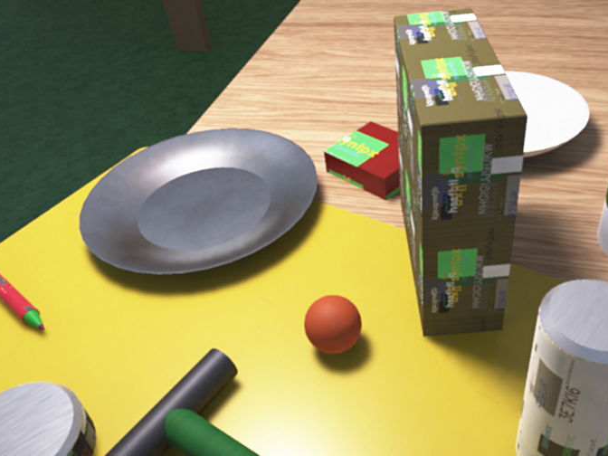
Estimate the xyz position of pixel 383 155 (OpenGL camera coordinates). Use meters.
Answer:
(0.079, 0.073, -0.597)

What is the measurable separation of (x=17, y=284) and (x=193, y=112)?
6.327 ft

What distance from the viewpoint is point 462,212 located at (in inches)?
14.62

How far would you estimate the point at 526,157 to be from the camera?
0.61m

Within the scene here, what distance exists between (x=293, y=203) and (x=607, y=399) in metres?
0.35

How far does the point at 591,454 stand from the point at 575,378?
66 mm

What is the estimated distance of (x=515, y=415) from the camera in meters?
0.39

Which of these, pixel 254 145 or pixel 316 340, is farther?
pixel 254 145

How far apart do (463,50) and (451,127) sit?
0.306 ft

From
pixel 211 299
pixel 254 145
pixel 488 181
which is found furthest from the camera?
pixel 254 145

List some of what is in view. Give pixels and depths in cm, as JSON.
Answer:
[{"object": "box", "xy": [367, 160], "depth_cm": 59.3}, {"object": "plate", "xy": [197, 201], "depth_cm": 61.6}, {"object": "ball", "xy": [332, 324], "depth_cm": 42.3}, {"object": "can", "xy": [584, 369], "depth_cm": 26.9}]

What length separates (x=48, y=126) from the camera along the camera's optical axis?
247.7 centimetres

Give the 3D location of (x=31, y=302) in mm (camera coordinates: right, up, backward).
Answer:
(-237, -65, -540)

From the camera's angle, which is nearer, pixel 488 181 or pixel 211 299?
pixel 488 181

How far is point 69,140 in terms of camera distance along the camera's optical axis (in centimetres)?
236.3

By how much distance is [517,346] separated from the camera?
1.412 ft

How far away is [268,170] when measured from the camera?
2.083 feet

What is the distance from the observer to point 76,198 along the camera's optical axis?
65.5 cm
